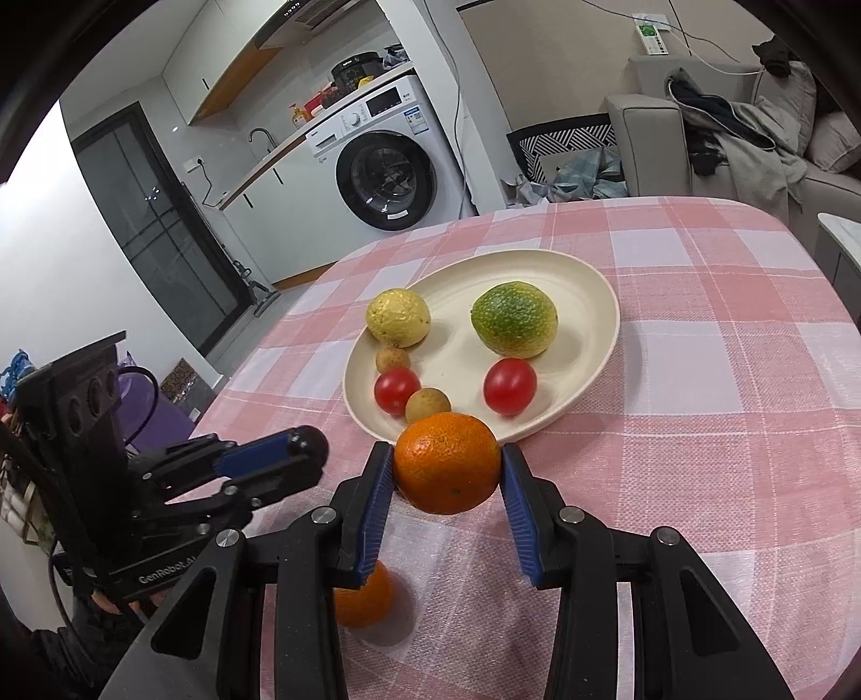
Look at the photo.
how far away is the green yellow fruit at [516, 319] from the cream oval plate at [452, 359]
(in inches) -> 2.8
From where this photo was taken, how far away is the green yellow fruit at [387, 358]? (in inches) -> 9.0
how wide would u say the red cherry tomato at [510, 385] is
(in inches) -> 1.1
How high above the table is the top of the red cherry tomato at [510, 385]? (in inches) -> 1.2
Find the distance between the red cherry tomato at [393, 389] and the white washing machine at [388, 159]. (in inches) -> 58.6
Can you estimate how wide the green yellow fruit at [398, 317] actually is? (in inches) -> 1.9
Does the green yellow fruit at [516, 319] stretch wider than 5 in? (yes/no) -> No
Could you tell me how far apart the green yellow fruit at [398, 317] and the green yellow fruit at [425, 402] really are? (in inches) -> 3.3
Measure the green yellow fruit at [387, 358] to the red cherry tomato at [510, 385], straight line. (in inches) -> 3.8
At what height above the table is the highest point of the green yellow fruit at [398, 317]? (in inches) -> 1.9
